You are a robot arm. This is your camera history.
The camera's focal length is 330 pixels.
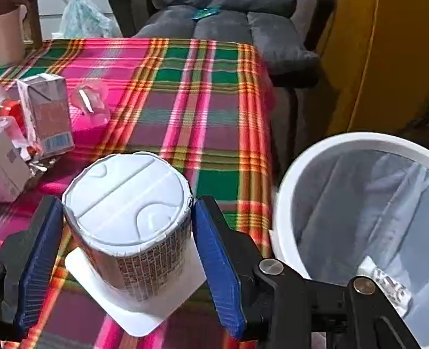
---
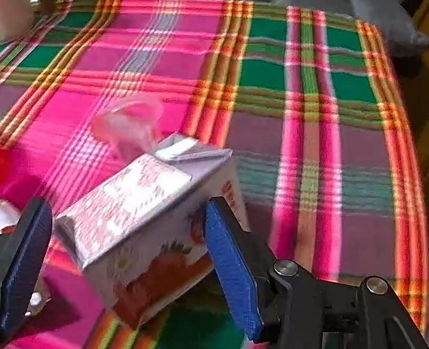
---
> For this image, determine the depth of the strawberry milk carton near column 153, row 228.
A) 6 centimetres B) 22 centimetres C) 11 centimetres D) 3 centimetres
C
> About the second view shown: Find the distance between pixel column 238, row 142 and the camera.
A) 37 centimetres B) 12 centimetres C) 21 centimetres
C
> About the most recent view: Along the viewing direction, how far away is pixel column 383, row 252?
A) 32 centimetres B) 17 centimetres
B
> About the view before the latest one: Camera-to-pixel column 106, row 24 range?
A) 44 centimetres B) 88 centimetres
B
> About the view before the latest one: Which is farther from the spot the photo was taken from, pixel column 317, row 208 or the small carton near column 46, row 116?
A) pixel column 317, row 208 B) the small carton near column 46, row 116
A
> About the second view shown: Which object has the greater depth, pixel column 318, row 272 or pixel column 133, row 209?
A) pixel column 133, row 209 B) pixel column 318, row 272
B
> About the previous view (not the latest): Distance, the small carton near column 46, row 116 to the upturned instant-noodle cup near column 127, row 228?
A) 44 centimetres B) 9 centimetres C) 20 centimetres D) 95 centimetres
C
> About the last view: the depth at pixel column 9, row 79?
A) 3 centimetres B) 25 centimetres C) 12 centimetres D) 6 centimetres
B
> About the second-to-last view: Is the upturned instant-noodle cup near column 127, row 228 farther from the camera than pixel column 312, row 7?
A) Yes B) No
B
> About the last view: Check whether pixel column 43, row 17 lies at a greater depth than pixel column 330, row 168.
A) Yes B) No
A
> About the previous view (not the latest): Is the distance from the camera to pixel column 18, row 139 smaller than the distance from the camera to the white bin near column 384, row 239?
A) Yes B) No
A
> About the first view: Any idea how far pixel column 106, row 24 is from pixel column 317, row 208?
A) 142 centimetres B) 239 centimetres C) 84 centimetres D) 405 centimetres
C
